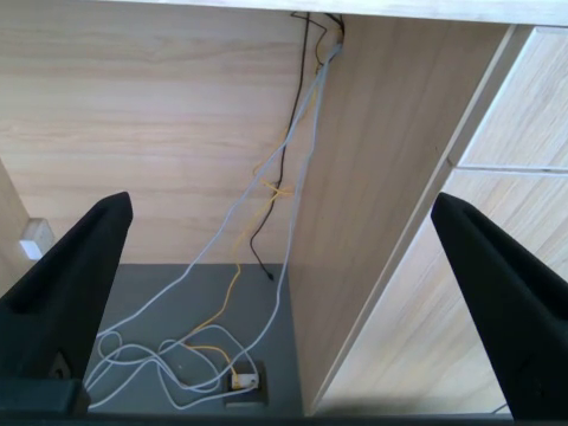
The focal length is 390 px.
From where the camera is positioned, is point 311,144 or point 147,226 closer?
point 311,144

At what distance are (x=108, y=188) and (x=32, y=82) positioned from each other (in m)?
0.284

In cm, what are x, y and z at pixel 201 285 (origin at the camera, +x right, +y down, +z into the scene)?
(-22.7, 20.5, 108.7)

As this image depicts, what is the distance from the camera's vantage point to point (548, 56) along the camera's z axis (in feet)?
0.918

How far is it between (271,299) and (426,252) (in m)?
0.691

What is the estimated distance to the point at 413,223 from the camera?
0.434 metres

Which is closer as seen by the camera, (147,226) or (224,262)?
(147,226)

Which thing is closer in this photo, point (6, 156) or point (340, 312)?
point (340, 312)

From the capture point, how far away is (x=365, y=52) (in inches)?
22.83

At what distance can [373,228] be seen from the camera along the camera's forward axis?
1.752 feet

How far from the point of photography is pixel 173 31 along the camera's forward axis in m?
0.693

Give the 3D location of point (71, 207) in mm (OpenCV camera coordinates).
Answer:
(-527, -12, 956)

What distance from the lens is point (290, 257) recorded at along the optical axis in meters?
1.094

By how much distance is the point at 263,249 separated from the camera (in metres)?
1.114

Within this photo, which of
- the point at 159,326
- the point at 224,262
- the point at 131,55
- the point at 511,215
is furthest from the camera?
the point at 224,262

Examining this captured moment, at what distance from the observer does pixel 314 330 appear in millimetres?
840

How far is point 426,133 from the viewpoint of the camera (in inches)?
16.07

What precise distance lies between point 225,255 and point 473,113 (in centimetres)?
87.2

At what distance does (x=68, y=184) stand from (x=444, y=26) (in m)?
0.844

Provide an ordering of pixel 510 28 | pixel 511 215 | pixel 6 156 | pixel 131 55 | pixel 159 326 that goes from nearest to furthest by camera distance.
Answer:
pixel 510 28
pixel 511 215
pixel 131 55
pixel 6 156
pixel 159 326

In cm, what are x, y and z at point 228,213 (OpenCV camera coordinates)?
(-13.9, 0.5, 100.8)

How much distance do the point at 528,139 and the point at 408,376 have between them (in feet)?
1.643

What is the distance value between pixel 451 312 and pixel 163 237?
756 mm
